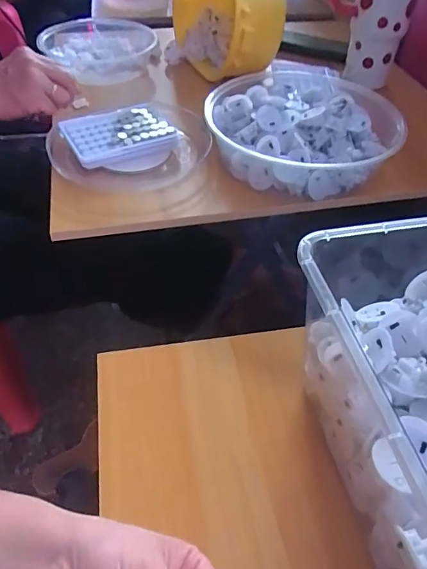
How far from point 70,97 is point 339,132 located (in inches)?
14.67

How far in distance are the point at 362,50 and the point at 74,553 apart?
34.64 inches

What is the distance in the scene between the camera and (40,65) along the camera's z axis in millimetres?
607

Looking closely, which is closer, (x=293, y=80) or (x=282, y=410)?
(x=282, y=410)

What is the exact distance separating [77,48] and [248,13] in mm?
328

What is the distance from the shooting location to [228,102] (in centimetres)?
60.5

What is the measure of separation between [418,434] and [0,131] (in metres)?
1.032

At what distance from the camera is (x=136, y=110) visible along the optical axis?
625 millimetres

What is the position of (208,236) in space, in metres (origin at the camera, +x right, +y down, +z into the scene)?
(-0.010, -0.091, 0.856)

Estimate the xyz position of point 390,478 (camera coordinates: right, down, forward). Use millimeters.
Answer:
(102, 112, 264)

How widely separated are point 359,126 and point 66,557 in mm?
590

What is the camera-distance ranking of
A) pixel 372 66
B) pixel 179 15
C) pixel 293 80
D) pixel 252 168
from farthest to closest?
pixel 179 15 > pixel 372 66 > pixel 293 80 > pixel 252 168

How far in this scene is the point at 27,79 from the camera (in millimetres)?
598

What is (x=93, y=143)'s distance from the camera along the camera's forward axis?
1.881ft

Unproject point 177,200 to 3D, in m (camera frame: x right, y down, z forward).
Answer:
(-0.041, -0.097, 0.528)

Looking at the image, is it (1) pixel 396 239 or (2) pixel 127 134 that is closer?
(1) pixel 396 239

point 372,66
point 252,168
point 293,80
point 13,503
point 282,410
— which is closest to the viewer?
point 13,503

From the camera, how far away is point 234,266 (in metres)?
0.893

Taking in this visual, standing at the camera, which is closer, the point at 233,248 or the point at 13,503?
the point at 13,503

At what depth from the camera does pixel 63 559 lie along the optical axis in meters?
0.241

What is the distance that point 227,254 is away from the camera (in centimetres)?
88.0

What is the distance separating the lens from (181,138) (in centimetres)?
60.3

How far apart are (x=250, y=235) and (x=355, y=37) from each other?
397mm
